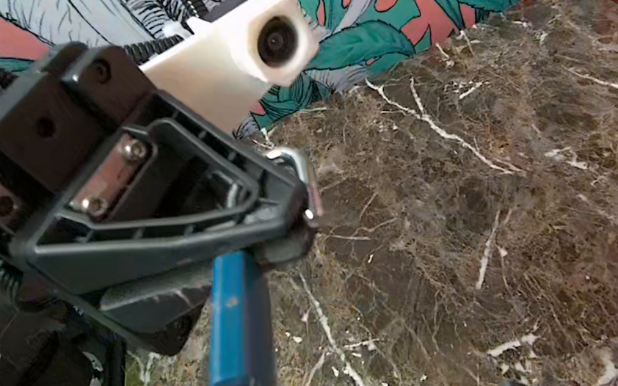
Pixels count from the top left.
Need depth of pixel (x=200, y=168) from the camera. Report lengths in inches.
About 7.5 inches from the camera.

When you look at this picture and think about how far things are from the camera, which would you say is nearer, pixel (x=376, y=142) or pixel (x=512, y=335)?
It's pixel (x=512, y=335).

How far into the scene is pixel (x=326, y=121), counting from the camera? Report lengths in inches.
26.0 inches.

How much is the distance from pixel (x=326, y=121) to pixel (x=431, y=17)? Report lengths in inches.
About 9.6 inches.

